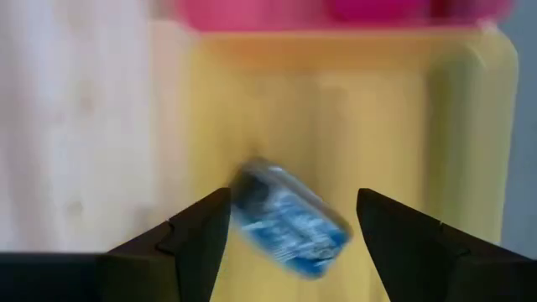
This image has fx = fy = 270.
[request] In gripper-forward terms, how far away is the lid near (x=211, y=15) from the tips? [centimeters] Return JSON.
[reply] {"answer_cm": 13.6}
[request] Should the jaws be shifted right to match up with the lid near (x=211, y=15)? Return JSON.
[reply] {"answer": false}
